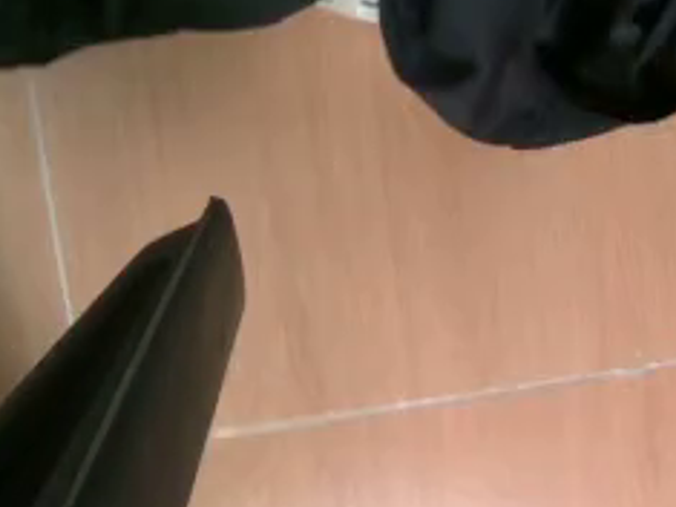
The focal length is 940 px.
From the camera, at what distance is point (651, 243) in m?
0.69

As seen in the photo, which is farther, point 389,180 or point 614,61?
point 389,180

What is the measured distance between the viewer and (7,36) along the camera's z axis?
366 mm

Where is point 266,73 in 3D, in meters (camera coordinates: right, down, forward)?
(-0.047, -0.127, 0.691)

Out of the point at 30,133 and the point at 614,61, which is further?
the point at 30,133

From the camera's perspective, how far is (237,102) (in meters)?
0.69

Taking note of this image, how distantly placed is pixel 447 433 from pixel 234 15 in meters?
0.41

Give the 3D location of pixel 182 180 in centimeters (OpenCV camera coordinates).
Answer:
(-10.4, -5.1, 69.3)

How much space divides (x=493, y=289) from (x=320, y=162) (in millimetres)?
157

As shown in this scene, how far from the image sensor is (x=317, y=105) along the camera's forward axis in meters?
0.69

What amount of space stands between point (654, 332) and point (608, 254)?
0.07 m

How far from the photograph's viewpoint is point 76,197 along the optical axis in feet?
2.28

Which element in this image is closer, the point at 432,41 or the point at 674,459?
the point at 432,41

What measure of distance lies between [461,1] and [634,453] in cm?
47.3

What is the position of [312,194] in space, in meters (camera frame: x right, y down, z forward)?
(-0.014, -0.042, 0.693)

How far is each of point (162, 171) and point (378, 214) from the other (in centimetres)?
15.4

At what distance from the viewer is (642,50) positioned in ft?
1.20

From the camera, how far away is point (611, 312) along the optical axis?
2.277 feet

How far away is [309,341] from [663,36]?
39.6 centimetres

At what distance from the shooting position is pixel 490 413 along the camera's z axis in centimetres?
69.4

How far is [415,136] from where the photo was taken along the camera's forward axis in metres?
0.69
